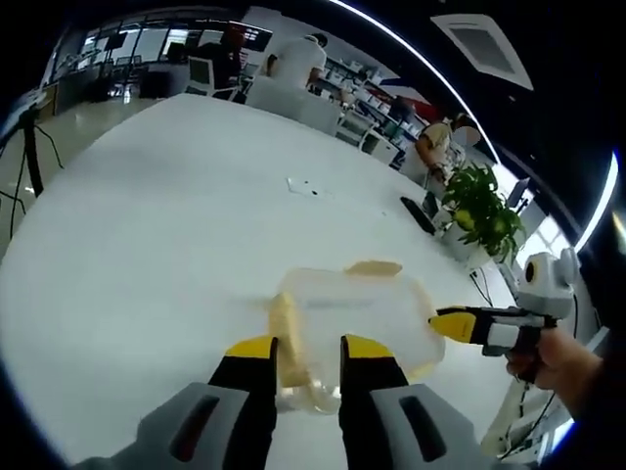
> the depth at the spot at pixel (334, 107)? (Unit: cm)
83.8 centimetres.
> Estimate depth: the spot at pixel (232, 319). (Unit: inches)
6.7 inches.
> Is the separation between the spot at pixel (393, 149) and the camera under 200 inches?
Yes.
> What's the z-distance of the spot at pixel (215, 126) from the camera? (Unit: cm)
43.0 centimetres.
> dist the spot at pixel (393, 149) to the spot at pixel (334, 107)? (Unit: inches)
104.4 inches.
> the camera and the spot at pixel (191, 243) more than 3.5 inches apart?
Yes.
